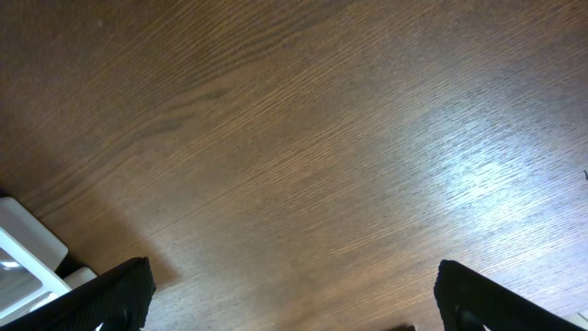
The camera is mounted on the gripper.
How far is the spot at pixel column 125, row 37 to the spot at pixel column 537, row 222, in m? Between the spot at pixel column 125, row 37 and the spot at pixel column 537, row 222, the distance is 0.39 m.
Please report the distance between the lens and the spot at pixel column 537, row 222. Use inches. From the lens, the spot at pixel column 537, row 222 is about 11 in away.
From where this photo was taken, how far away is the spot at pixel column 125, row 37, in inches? Relative to the camera, the spot at pixel column 125, row 37 sits at a depth of 9 in.
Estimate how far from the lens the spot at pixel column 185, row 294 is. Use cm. Measured from the camera, the spot at pixel column 185, row 294 is 34 cm away.
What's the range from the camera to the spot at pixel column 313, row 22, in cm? The spot at pixel column 313, row 22 has a depth from the camera of 22 cm.
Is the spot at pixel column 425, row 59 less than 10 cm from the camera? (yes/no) no
